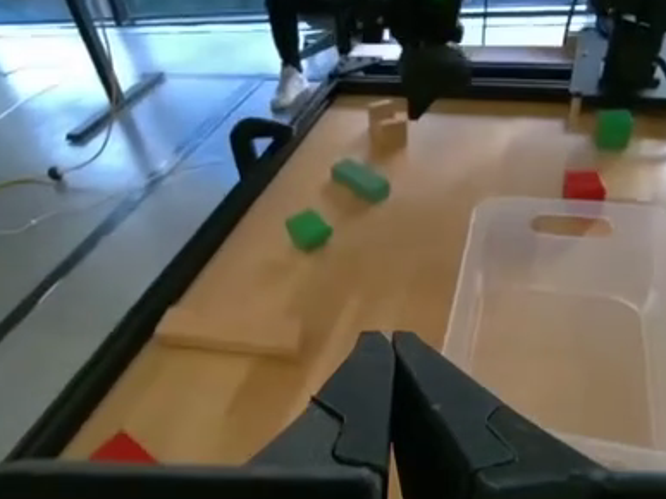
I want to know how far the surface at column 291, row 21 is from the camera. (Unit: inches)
roughly 104.7 inches

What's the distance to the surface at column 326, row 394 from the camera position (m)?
roughly 0.076 meters

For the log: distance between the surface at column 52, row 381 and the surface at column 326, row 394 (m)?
roughly 1.727 meters

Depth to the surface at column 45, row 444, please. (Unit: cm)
roughly 38.2 centimeters

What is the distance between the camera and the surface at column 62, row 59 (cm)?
roughly 393.8 centimeters

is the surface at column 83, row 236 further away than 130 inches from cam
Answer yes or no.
no

